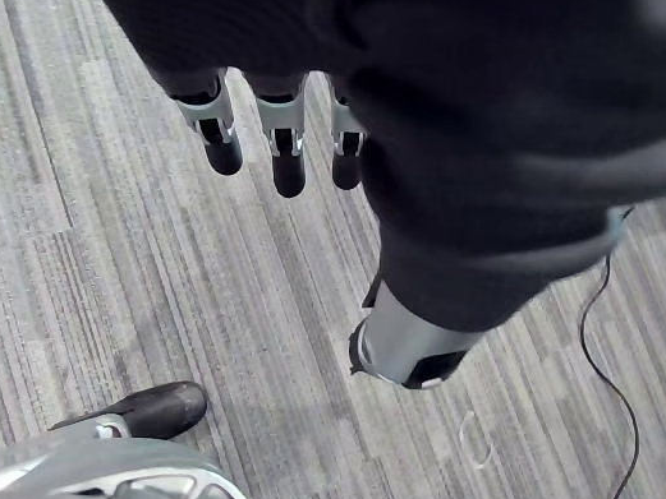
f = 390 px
In this picture, how far from the camera is the point at [141, 226]? I need it in cm. A rough figure will do. Format: JSON
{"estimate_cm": 57}
Could you figure out which of the point at [106, 338] and the point at [541, 351] is farther away? Format: JSON
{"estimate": "point at [541, 351]"}
From this vantage point, how far off is the point at [616, 310]? I need it in cm. A rough figure will do. Format: JSON
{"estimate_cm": 91}
If you measured from the camera, would the point at [171, 437] or the point at [655, 446] be closer? Format: JSON
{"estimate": "point at [171, 437]"}
Find the real distance, not the image one, between the point at [467, 184] and the point at [655, 446]. I need it in cm. A rough figure will do. Format: JSON
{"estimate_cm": 117}
Estimate how far from the lens the point at [467, 184] is. I need it in cm. A rough figure will do. Format: JSON
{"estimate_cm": 7}
